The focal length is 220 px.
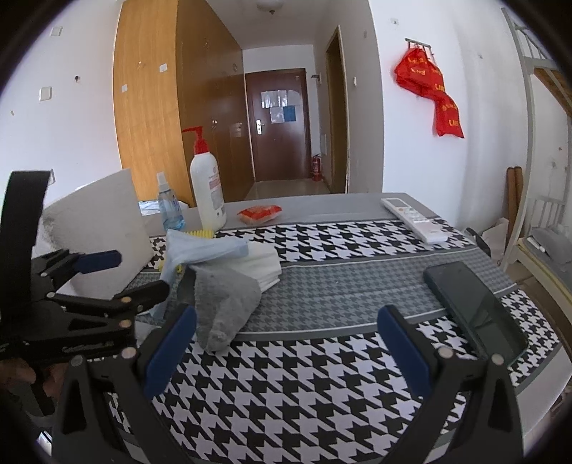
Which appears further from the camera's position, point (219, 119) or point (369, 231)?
point (219, 119)

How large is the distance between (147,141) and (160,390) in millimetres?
1665

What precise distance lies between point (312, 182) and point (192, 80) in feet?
8.75

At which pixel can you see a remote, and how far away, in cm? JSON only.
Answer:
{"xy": [414, 220], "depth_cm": 33.6}

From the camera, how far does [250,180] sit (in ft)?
11.61

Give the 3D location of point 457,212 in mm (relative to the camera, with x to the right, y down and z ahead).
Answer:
(1334, -236, 1310)

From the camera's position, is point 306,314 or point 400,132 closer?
point 306,314

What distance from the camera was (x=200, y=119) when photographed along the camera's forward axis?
4.865 feet

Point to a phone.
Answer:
[471, 306]

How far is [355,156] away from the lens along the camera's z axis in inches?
67.96

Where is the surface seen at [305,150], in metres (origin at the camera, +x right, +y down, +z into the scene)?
(0.337, -1.620, 3.611)

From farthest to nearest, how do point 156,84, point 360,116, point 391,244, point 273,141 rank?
point 273,141, point 360,116, point 156,84, point 391,244

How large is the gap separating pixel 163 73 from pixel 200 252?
1.56 meters

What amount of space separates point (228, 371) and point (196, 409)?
4.6cm

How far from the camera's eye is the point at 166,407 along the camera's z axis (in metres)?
0.12

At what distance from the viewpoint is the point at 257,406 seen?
12.9 cm

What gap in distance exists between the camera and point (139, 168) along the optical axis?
1.29 meters

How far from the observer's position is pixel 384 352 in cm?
16.1

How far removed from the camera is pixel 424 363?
0.06 meters
